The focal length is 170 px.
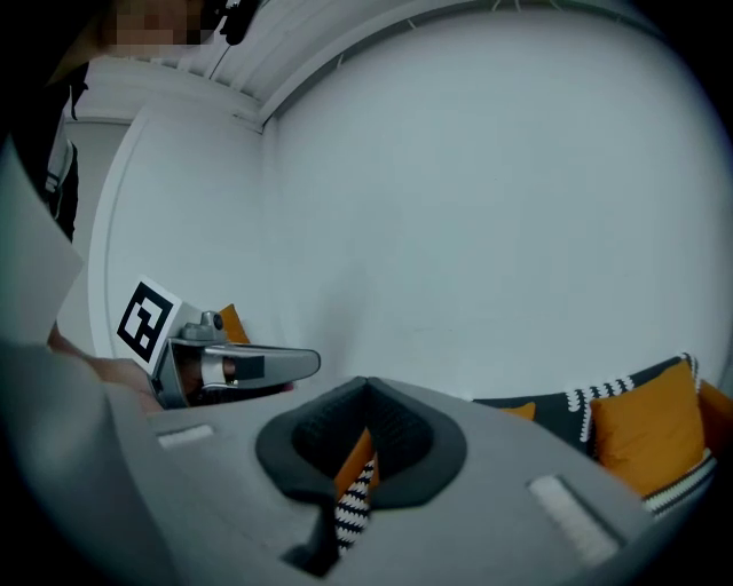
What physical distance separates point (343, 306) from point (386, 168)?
2.212ft

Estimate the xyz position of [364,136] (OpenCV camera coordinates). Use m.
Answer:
(-0.014, -0.795, 0.717)

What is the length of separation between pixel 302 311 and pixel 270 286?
352mm

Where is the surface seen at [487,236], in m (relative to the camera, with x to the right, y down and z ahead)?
(0.405, -0.184, 0.503)

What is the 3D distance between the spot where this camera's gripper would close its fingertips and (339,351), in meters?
0.823

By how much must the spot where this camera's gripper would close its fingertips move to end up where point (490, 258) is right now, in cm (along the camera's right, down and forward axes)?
(42.0, -16.3, 39.7)

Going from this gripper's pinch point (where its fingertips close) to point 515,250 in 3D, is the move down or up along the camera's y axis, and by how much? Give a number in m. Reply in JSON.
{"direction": "up", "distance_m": 0.186}

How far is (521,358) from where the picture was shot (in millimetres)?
447

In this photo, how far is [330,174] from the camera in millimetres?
842

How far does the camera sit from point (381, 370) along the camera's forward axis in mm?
745

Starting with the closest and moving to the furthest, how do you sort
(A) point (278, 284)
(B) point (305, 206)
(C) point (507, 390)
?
1. (C) point (507, 390)
2. (B) point (305, 206)
3. (A) point (278, 284)

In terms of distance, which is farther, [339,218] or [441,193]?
[339,218]

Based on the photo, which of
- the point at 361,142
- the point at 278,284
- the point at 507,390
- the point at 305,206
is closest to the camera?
the point at 507,390

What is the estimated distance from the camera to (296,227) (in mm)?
996

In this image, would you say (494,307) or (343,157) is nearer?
(494,307)

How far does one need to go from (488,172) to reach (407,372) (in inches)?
33.14

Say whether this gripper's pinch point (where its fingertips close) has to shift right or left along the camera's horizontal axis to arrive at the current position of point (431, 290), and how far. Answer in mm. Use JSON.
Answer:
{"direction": "right", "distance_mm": 244}

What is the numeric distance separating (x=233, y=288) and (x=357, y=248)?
818 mm

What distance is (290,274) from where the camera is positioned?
1037mm

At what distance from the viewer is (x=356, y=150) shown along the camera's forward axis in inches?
29.43

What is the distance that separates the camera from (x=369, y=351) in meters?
0.776

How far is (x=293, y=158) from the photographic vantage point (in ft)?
3.312

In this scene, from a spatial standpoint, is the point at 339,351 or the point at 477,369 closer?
the point at 477,369

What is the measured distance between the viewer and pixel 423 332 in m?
0.642

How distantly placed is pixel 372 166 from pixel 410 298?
0.632m

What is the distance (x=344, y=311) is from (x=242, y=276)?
733mm

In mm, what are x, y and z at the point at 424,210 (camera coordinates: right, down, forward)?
(218, -311, 612)
